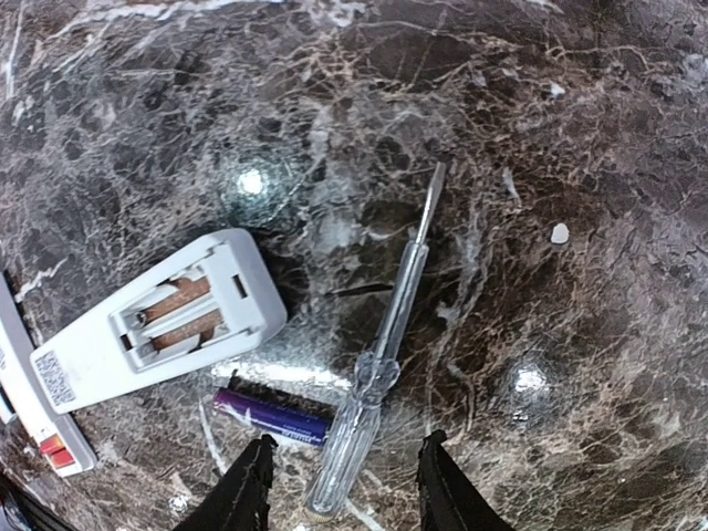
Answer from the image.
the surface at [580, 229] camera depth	0.092 m
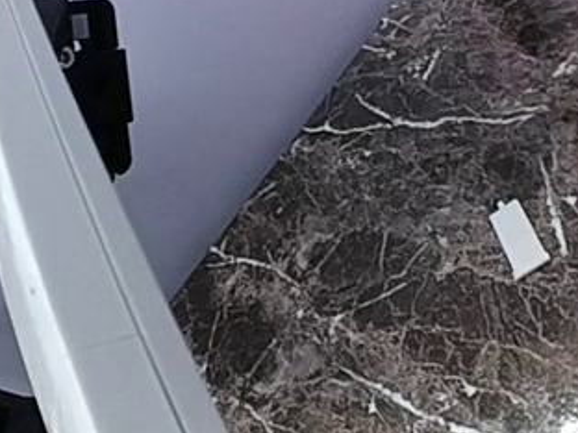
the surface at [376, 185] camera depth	0.538 m
